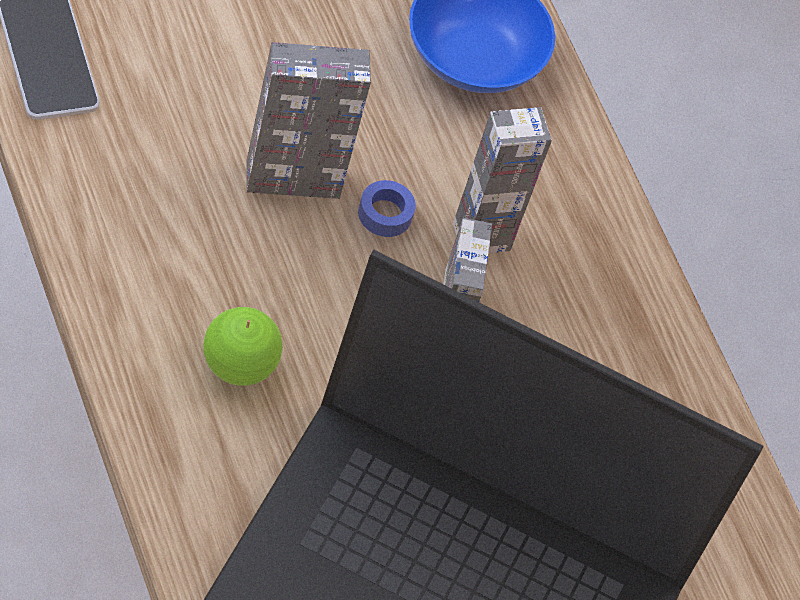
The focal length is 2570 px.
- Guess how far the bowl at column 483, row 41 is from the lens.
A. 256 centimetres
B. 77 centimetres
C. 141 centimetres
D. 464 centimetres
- A
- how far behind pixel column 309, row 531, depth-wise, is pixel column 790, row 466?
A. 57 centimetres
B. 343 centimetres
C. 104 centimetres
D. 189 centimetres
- C
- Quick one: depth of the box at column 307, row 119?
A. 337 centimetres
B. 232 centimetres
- B
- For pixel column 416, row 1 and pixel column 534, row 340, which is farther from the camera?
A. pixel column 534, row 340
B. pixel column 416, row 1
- B
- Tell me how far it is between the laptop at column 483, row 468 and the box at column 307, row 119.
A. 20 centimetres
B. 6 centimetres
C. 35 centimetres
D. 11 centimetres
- C
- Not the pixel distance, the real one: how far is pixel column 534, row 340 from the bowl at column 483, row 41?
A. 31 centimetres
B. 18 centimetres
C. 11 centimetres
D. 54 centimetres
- D
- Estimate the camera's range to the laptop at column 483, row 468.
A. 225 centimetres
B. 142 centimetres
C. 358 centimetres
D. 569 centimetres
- A
